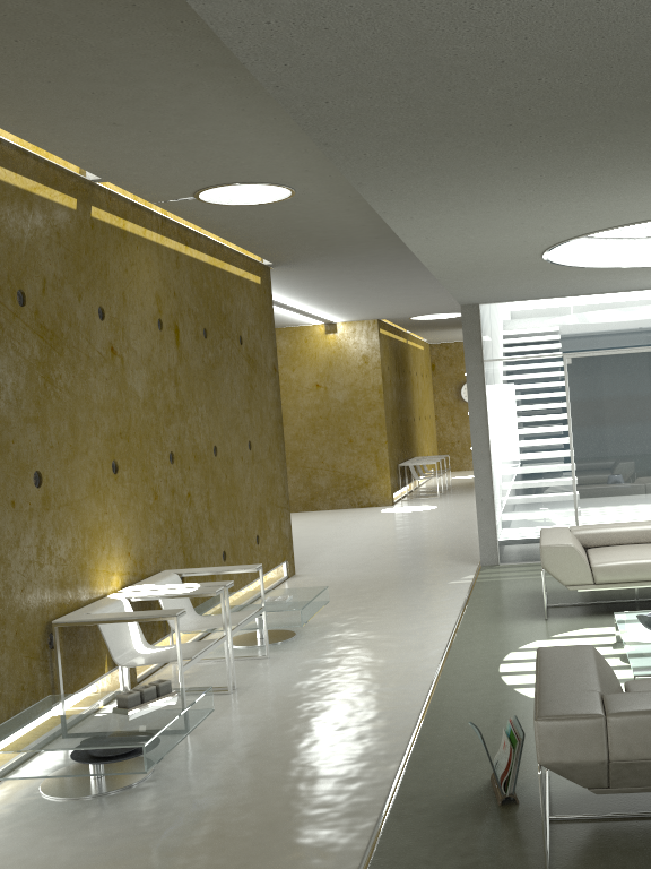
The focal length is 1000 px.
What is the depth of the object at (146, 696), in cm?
504.2
